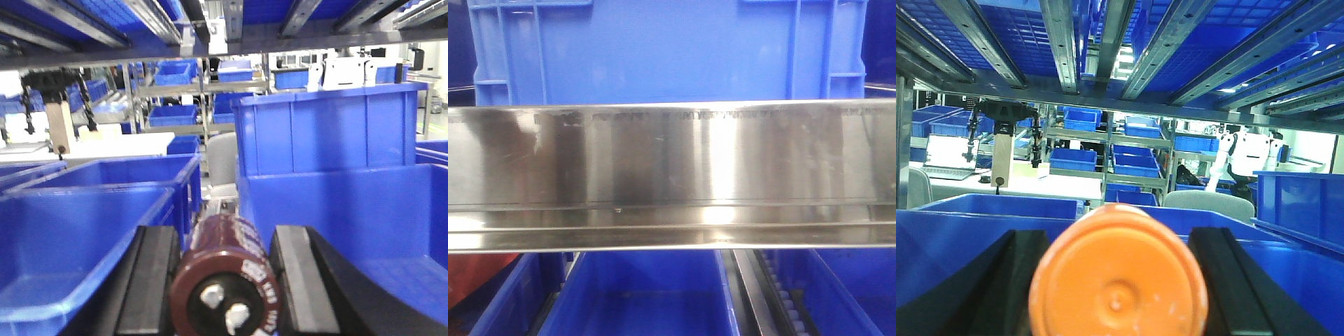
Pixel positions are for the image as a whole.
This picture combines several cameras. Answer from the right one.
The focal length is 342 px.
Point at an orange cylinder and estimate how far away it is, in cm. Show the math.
Position in the image: (1119, 287)
Opposite edges: (1036, 270), (1200, 270)
Size in the image = 1200 - 1036 = 164 px
Actual size: about 4.3 cm
Distance = focal length * actual size / size in the image = 342 * 4.3 / 164 = 9.0 cm
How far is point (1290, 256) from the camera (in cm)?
63.5
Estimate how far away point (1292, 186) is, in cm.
89.1
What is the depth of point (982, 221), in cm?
60.1
